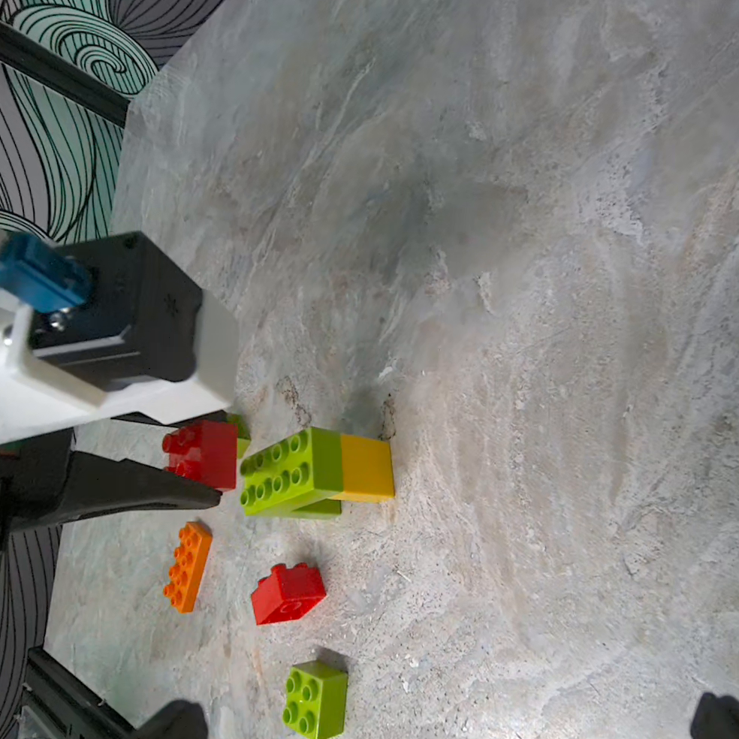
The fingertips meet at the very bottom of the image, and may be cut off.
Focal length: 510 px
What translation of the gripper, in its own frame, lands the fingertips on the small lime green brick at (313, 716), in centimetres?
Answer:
7 cm to the left / 17 cm down / 13 cm forward.
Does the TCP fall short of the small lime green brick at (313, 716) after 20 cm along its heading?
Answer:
No.
